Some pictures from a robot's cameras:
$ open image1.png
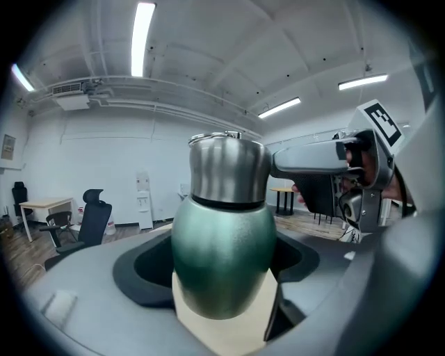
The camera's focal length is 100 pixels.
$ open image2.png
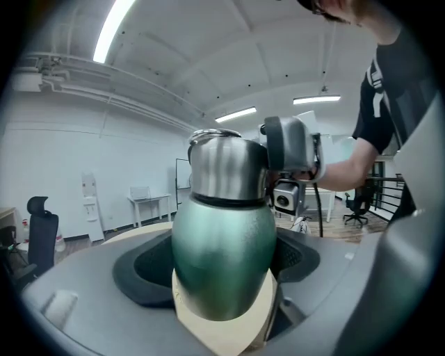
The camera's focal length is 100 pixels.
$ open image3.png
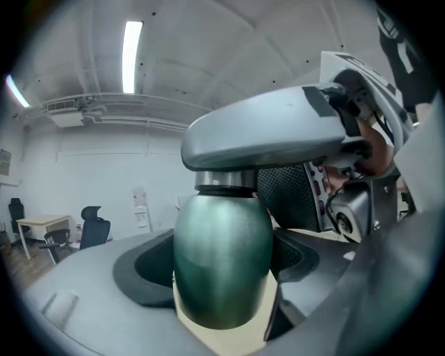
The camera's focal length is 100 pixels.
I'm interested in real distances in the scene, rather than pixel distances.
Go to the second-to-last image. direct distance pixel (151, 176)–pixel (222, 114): 3.22 metres
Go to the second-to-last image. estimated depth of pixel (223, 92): 2.70 metres
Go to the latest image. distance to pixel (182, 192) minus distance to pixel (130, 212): 0.86 metres
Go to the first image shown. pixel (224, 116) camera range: 3.23 metres
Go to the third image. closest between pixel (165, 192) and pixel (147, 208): Pixel (147, 208)
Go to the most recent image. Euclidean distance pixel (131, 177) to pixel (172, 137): 1.46 metres
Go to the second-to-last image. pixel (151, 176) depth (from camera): 2.42 metres
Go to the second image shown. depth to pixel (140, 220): 2.09 metres
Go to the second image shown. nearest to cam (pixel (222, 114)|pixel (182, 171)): Pixel (182, 171)
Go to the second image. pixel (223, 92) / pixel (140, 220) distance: 4.22 metres
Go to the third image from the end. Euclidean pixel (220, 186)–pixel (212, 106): 3.65 metres
